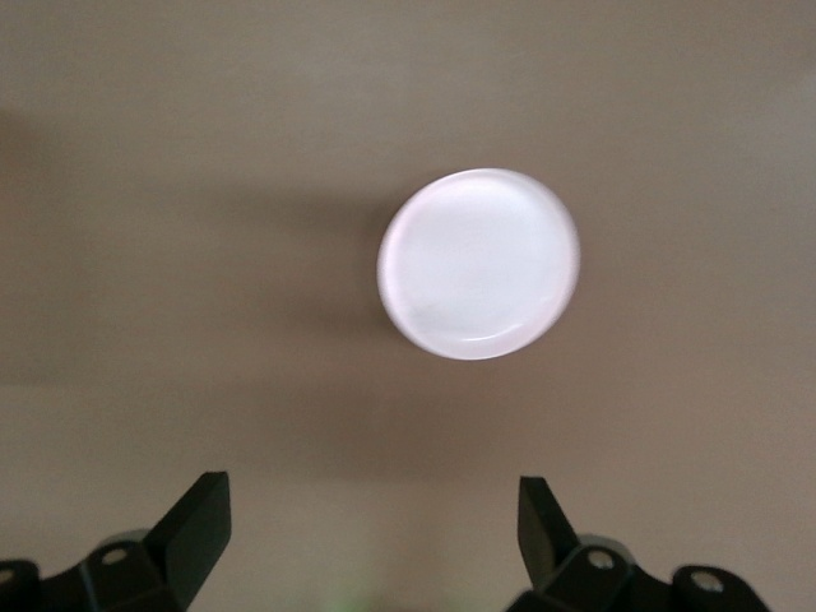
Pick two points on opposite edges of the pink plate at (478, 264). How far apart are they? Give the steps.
Real span ≈ 18.7 cm
Edge pixels: (478, 168), (478, 360)
Span in the image = 360 - 168 = 192 px
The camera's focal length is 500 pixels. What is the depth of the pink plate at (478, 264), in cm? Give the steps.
Depth = focal length · real span / span in the image = 500 · 18.7 / 192 = 48.7 cm
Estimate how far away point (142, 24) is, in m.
0.394
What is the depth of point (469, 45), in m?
0.420
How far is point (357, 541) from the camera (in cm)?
58.1
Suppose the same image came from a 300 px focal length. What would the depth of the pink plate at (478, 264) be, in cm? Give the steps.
Depth = focal length · real span / span in the image = 300 · 18.7 / 192 = 29.2 cm
